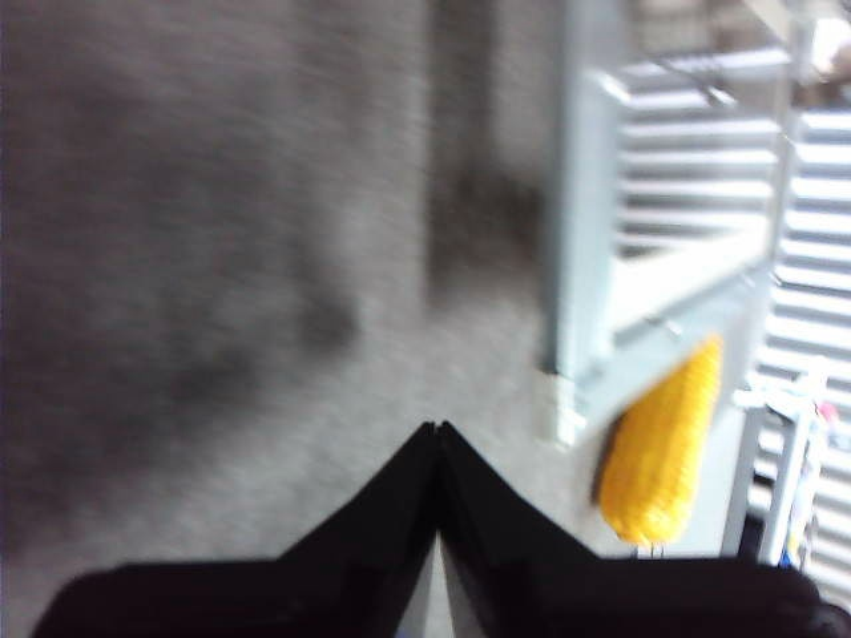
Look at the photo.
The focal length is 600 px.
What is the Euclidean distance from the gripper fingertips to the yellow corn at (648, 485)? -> 20 cm
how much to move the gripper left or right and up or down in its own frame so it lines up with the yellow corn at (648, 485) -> right by 10 cm; down by 11 cm
